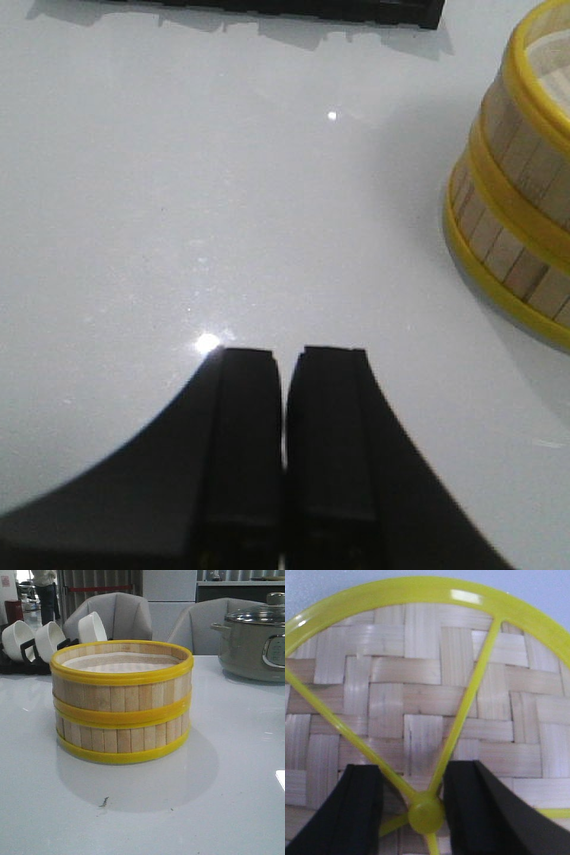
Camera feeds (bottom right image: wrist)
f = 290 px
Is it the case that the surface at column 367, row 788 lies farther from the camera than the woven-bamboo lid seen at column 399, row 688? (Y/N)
N

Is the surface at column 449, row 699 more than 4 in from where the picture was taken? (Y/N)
Y

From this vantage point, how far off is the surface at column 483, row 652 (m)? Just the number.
0.143

